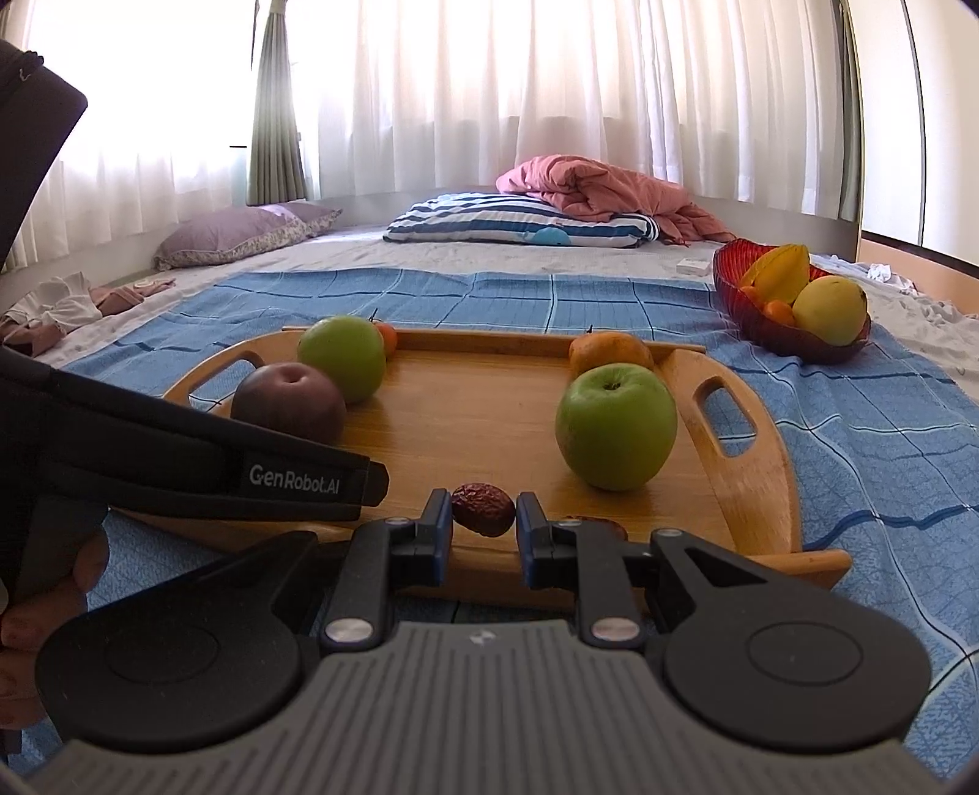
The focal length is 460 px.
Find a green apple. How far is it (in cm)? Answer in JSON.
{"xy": [617, 412], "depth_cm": 19.1}
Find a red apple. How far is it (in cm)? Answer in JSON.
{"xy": [290, 399], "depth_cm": 21.9}
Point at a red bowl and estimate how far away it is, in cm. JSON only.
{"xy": [732, 260], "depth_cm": 49.4}
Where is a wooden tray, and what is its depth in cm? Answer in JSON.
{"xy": [464, 406], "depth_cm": 29.4}
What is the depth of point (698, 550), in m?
0.08
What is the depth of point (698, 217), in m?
1.32
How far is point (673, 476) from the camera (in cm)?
22.1
